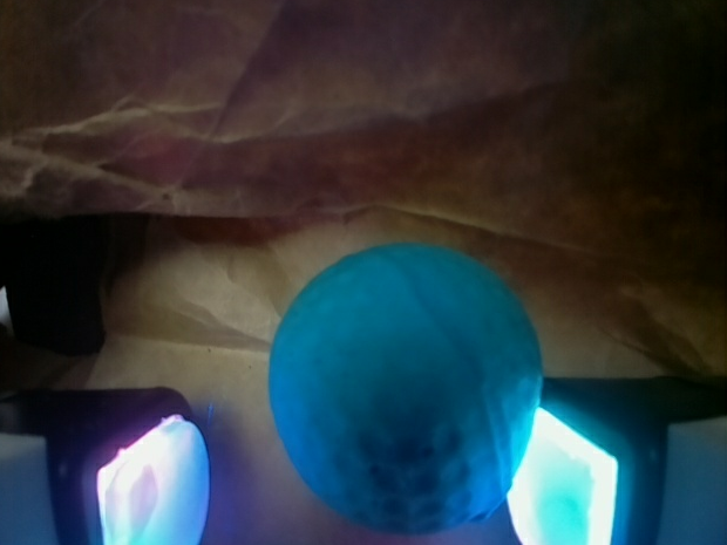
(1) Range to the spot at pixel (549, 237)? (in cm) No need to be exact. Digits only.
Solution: 7
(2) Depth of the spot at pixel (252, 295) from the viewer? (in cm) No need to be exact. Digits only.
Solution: 7
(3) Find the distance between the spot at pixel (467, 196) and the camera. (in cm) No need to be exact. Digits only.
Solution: 7
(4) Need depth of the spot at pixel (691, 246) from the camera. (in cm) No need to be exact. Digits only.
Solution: 6
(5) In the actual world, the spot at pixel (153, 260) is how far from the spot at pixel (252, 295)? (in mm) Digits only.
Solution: 21
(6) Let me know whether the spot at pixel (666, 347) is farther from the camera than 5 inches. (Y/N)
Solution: N
